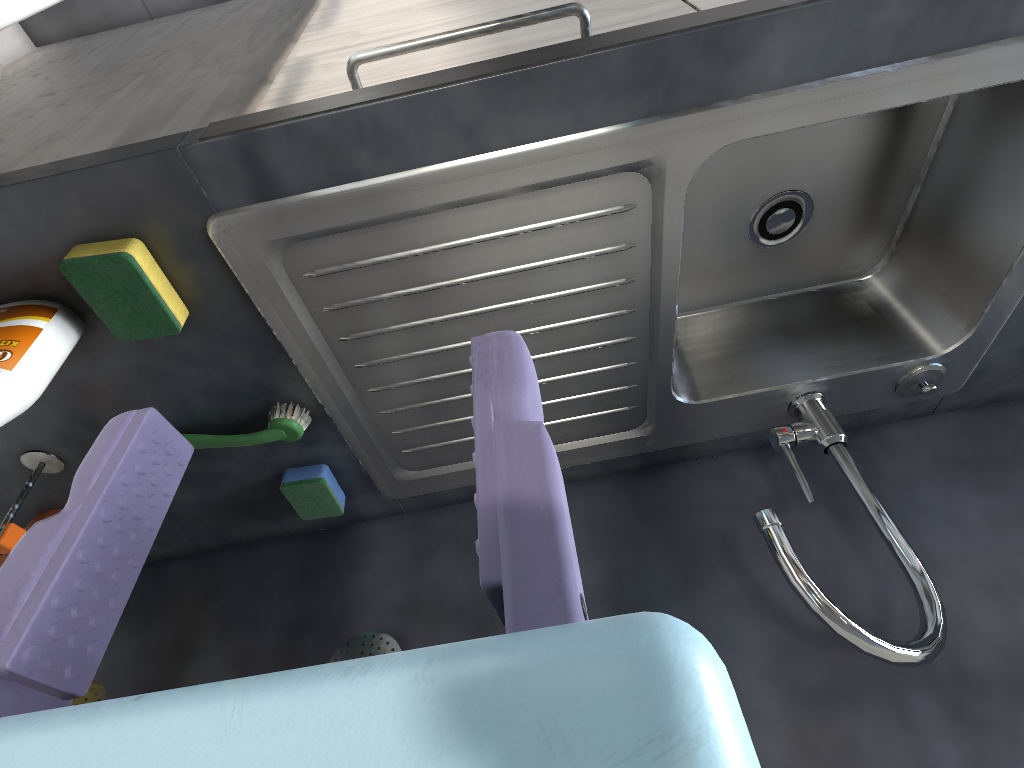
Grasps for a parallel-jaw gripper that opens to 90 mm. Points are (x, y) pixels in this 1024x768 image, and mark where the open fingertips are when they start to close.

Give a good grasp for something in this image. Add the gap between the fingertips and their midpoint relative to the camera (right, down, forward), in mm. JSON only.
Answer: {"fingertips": [[279, 479], [332, 467]], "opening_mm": 82, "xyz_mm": [-297, 129, 772]}

